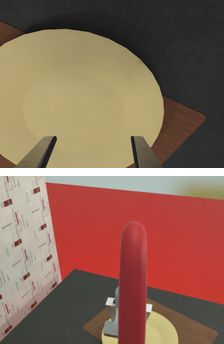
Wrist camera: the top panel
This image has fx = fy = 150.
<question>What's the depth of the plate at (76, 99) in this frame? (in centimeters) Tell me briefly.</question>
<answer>20.1 centimeters.</answer>
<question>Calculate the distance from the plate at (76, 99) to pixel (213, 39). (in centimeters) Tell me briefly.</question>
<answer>That's roughly 18.3 centimeters.</answer>
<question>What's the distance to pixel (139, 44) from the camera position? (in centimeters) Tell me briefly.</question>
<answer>17.7 centimeters, roughly.</answer>
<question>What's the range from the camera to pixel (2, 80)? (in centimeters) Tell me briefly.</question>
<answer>Pixel (2, 80) sits about 17.4 centimeters away.</answer>
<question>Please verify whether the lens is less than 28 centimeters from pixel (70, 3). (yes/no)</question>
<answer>Yes</answer>
